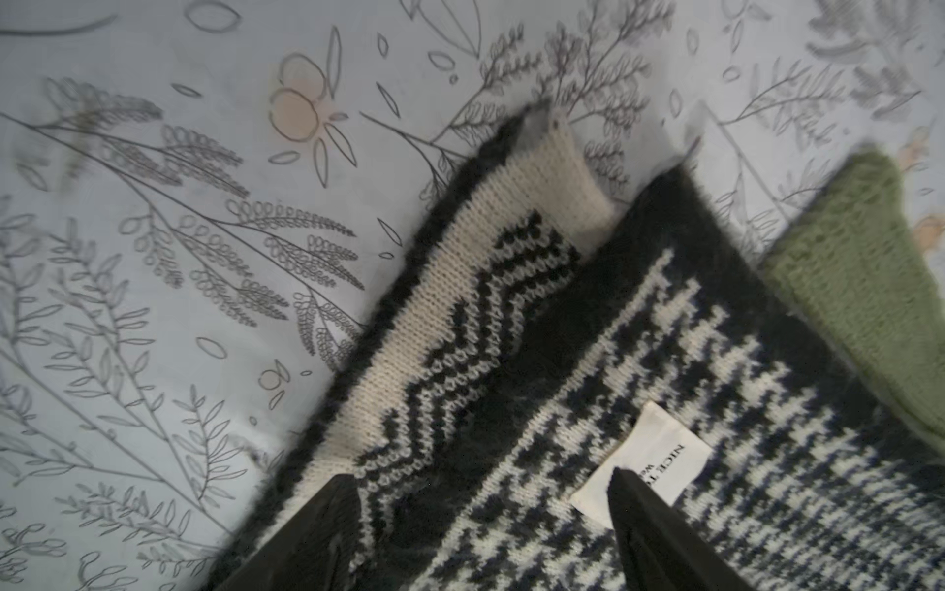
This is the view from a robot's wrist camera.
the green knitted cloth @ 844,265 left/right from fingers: 149 millimetres to the right.
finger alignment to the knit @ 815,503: 148 millimetres to the right and 53 millimetres down.
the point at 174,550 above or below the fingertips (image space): Below.
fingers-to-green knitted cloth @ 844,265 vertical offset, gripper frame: 38 millimetres up.
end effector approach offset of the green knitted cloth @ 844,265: 63 millimetres.
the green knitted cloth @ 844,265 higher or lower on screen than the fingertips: Higher.
